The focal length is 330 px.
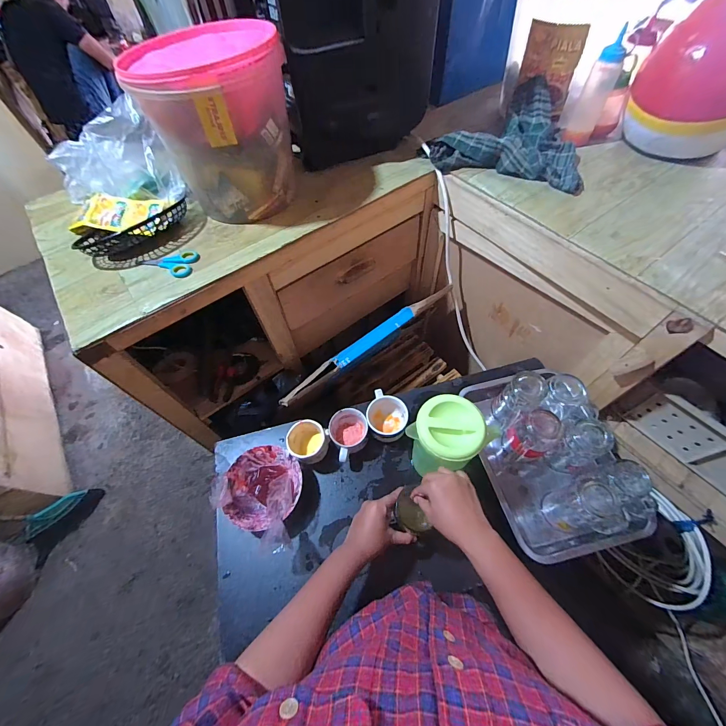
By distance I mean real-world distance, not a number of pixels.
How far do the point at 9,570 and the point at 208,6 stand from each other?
2.010m

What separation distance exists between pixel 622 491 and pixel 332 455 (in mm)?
518

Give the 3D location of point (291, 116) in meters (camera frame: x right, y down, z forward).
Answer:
(-0.147, -0.510, 0.678)

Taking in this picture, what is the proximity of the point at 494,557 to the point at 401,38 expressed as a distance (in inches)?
34.39

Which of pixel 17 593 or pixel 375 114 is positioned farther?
pixel 17 593

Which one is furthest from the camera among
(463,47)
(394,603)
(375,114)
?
(463,47)

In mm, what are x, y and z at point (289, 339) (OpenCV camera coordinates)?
(-186, -60, 836)

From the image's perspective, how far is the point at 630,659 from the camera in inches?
43.45

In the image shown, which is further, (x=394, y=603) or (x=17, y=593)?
(x=17, y=593)

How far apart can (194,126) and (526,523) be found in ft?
2.970

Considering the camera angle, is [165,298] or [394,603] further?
[165,298]

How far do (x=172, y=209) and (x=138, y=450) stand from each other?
1.407 metres

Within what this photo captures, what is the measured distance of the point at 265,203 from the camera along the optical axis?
2.144 ft

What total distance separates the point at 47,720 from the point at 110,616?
1.271ft

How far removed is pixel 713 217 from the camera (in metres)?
0.606

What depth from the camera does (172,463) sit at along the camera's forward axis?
1.506 metres

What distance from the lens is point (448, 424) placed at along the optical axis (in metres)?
0.523

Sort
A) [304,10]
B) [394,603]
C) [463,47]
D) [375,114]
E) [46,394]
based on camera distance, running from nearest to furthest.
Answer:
[394,603] < [304,10] < [375,114] < [463,47] < [46,394]

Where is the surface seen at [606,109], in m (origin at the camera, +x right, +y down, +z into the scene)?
(0.559, -0.581, 0.751)

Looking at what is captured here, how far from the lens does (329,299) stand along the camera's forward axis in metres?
0.849

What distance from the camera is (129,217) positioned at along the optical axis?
0.651m

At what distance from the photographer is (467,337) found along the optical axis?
37.92 inches

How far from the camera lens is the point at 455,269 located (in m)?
0.881
